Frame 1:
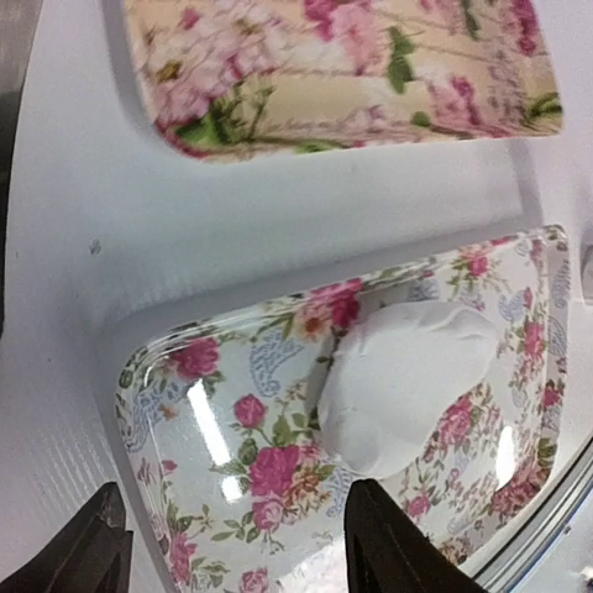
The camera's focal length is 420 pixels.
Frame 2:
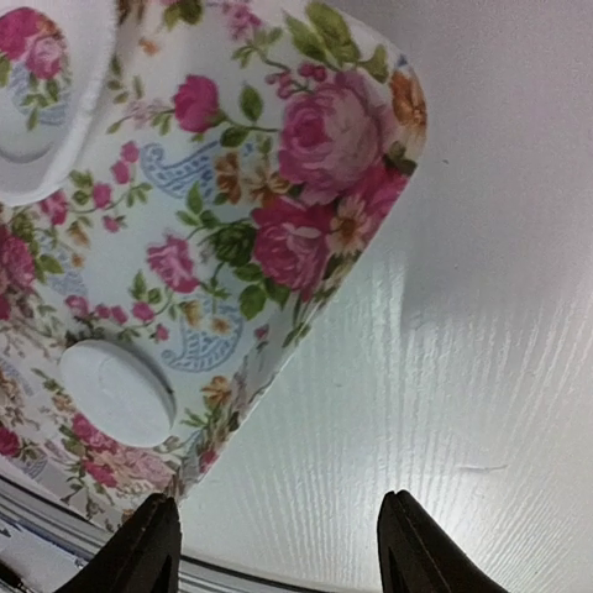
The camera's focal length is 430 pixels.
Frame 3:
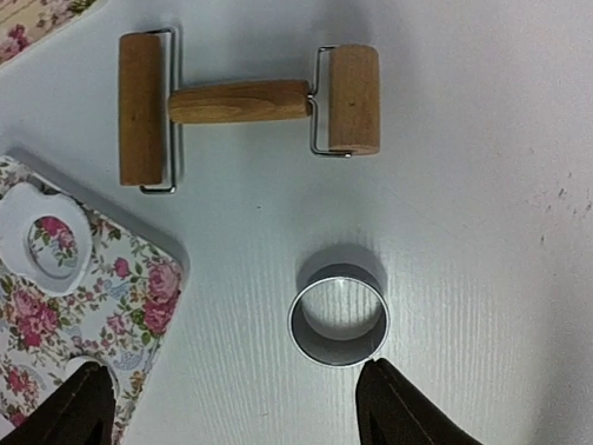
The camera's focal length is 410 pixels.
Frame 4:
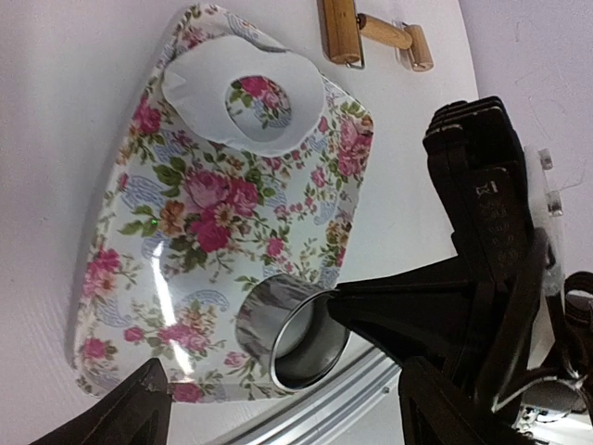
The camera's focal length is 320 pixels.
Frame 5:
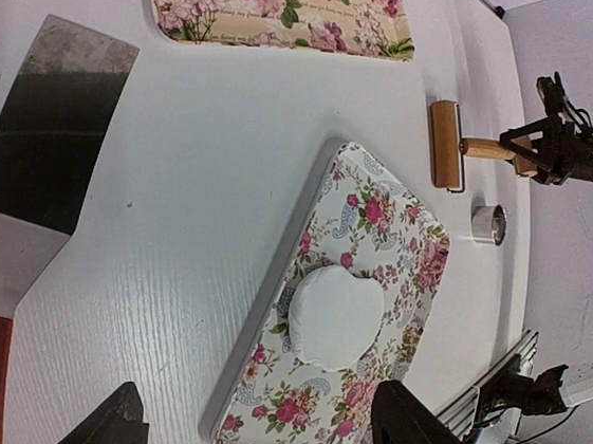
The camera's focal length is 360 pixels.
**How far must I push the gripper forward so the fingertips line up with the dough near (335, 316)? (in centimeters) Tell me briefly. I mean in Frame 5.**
Something like 17.2 centimeters.

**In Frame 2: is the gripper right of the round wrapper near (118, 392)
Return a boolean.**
true

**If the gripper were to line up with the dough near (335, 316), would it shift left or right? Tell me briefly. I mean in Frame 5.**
My answer: right.

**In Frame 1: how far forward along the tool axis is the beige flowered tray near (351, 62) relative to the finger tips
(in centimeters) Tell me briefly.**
12.7 centimeters in the pointing direction.

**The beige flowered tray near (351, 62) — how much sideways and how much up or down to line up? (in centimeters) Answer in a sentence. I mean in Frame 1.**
Shift 4.7 centimeters to the right and 10.7 centimeters up.

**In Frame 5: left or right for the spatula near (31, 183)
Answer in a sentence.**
It's left for the spatula near (31, 183).

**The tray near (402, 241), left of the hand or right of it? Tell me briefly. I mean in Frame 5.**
Confirmed: right.

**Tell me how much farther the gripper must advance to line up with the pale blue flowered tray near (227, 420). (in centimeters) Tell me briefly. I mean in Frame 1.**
About 5.5 centimeters, forward only.

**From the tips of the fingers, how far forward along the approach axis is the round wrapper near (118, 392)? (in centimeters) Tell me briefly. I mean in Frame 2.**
About 6.2 centimeters along the axis.

